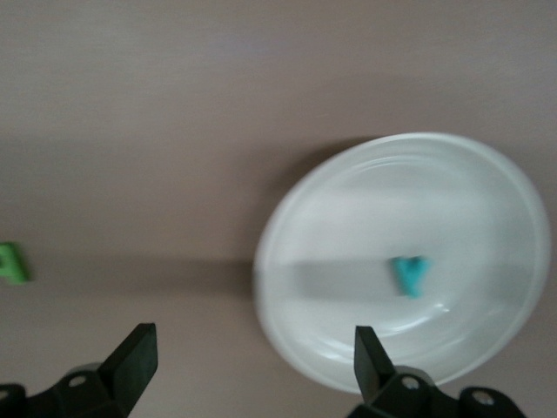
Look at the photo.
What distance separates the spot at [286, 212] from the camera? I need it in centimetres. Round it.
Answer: About 22 centimetres.
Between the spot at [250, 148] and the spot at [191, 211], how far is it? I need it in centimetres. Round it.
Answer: About 6 centimetres.
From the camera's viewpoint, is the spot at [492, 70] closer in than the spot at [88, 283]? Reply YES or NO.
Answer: YES.
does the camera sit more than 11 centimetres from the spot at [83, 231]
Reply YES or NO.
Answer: YES.
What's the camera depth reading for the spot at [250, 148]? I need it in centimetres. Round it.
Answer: About 23 centimetres.
